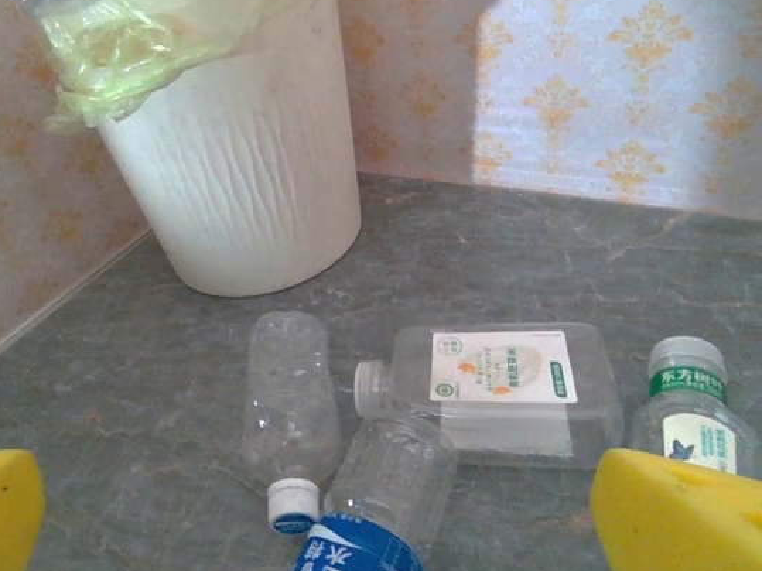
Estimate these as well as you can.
(1) Can you tell me which way the gripper should slide sideways to line up with the liner at (190, 21)?
[A] right
[B] left
Solution: [B] left
(2) Looking through the camera, how would the bin at (239, 146) have to move, left/right, up/down and forward/back, to end up at the liner at (190, 21)?
[A] right 2 centimeters, down 7 centimeters and back 7 centimeters
[B] right 2 centimeters, up 7 centimeters and back 7 centimeters
[C] left 2 centimeters, down 7 centimeters and back 7 centimeters
[D] left 2 centimeters, up 7 centimeters and back 7 centimeters
Solution: [D] left 2 centimeters, up 7 centimeters and back 7 centimeters
